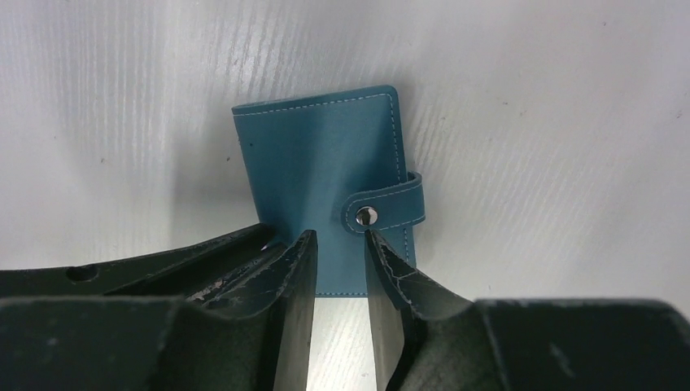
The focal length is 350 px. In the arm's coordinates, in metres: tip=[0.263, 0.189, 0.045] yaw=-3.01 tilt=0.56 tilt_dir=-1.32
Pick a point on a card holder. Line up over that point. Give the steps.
Card holder: pixel (334, 185)
Spot straight below the gripper: (342, 220)
Gap right in the picture ≈ -0.004 m
Gap up in the picture ≈ 0.016 m
Picture right, in the arm's axes = (cos(yaw), sin(yaw)) = (cos(-3.01), sin(-3.01)) = (-0.991, -0.131)
Picture up, in the arm's axes = (-sin(yaw), cos(yaw)) = (0.131, -0.991)
Move = gap right × picture right + gap up × picture up = -0.004 × (-0.991, -0.131) + 0.016 × (0.131, -0.991) = (0.006, -0.015) m
Goal = tip + move = (0.263, 0.189) + (0.006, -0.015) = (0.269, 0.174) m
Length of the move = √(0.006² + (-0.015)²) = 0.016 m
Already lined up (within 0.02 m)? 0.016 < 0.02, so yes
